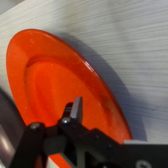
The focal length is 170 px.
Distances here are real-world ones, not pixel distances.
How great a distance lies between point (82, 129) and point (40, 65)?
0.168m

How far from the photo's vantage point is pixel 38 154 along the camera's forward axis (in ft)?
0.294

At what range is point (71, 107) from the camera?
14.8cm

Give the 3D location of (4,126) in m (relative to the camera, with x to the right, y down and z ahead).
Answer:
(-0.164, 0.089, 0.369)

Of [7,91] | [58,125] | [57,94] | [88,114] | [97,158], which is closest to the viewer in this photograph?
[97,158]

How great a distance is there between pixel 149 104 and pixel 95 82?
0.182 feet

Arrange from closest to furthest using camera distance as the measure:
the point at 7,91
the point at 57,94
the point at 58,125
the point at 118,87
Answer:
the point at 58,125, the point at 118,87, the point at 57,94, the point at 7,91

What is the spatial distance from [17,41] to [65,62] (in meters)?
0.085

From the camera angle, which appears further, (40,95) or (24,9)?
(40,95)

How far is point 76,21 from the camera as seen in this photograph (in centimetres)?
17.8

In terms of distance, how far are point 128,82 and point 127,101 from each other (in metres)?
0.023

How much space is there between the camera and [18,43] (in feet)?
0.781

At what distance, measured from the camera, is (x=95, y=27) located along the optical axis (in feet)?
0.538

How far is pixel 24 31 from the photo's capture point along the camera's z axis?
0.215 metres

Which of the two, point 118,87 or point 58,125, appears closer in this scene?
point 58,125

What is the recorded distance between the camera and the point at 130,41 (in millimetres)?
145

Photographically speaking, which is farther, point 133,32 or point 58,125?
point 133,32

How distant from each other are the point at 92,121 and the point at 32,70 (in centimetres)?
12.3

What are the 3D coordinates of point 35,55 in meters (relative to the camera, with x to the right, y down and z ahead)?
(-0.065, -0.038, 0.236)

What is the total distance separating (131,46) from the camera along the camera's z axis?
14.6 centimetres

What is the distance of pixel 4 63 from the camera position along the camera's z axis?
369 mm

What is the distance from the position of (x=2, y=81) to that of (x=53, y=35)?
29.7cm

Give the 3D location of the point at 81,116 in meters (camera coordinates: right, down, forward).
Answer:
(-0.002, 0.026, 0.136)
